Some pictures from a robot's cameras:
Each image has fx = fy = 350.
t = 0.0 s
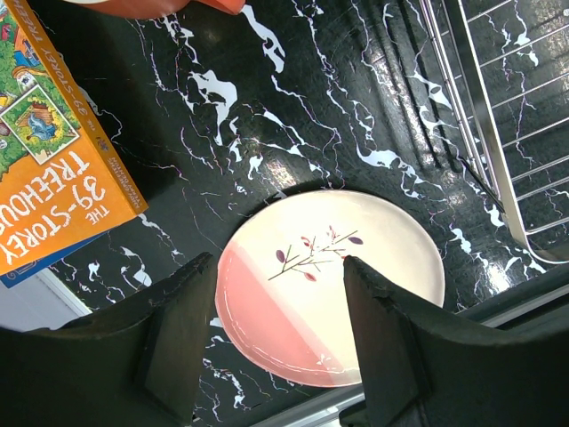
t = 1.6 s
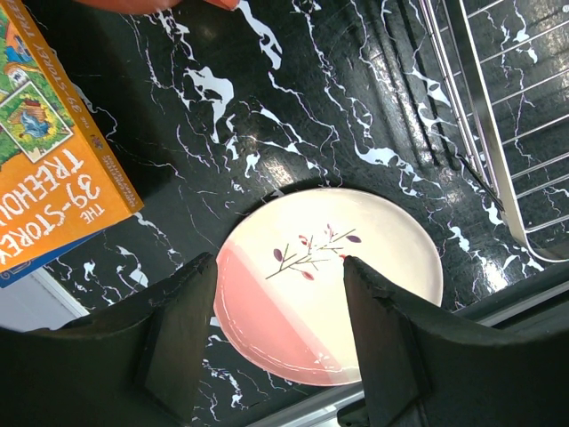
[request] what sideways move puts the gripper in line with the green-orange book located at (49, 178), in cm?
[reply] 16.0 to the left
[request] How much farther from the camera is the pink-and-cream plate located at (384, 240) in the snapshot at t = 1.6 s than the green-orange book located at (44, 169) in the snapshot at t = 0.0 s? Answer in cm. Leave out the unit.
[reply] 6.3
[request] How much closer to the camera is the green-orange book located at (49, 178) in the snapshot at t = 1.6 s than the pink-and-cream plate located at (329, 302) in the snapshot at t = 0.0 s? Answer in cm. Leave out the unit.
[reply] 9.1
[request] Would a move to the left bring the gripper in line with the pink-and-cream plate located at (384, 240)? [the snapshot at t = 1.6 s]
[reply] no
